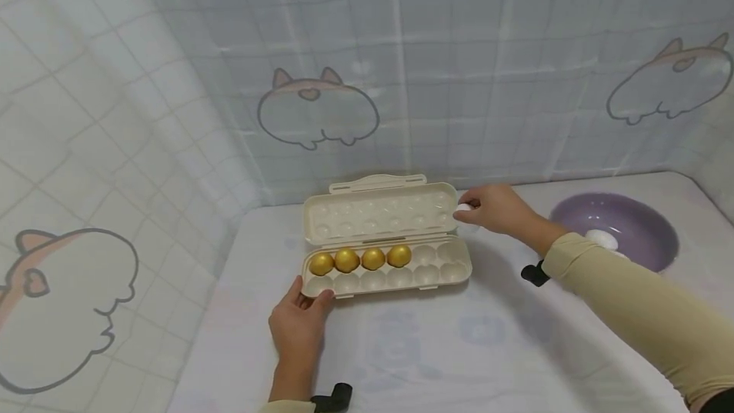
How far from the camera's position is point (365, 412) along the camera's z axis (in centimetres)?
50.3

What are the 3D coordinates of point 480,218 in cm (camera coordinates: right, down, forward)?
(17.5, 2.0, 53.3)

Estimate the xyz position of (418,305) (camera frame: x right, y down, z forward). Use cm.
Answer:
(9.1, 19.0, 60.5)

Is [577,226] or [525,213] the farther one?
[577,226]

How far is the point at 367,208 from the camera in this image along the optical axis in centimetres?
71.0

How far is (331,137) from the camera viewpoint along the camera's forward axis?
68.8 cm

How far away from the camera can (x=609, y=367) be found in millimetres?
471

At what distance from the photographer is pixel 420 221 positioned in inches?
27.69

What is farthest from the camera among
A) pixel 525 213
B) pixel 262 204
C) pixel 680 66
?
pixel 262 204

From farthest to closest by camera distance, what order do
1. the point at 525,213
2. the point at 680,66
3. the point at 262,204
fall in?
the point at 262,204 > the point at 680,66 > the point at 525,213

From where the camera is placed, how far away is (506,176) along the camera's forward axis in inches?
29.26

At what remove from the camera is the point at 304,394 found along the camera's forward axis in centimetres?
48.2

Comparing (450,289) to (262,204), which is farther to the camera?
(262,204)

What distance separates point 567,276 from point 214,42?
0.61 meters

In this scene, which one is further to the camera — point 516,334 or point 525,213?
point 516,334

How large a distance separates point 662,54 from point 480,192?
0.38 m

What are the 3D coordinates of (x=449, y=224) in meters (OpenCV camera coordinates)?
(0.162, 0.040, 0.684)

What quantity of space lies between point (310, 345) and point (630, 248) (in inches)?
21.59

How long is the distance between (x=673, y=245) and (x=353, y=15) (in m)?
0.63

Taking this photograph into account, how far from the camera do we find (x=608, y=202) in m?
0.58

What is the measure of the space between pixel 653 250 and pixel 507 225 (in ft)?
0.94

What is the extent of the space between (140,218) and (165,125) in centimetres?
17.4

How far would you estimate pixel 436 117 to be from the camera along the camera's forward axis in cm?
63.7
